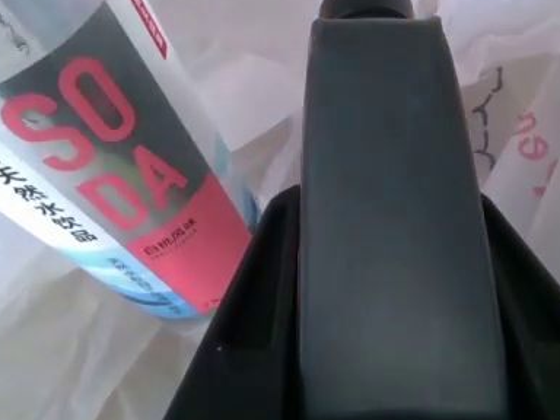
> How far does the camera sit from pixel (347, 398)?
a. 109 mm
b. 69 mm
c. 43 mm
b.
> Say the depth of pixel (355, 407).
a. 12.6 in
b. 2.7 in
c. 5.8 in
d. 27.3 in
b.
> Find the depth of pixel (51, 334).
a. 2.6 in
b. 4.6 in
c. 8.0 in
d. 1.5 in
c.
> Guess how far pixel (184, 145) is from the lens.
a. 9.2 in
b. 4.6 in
b.
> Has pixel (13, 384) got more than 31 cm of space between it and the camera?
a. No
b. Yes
a.
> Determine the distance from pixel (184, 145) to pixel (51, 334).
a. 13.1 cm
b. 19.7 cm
a.
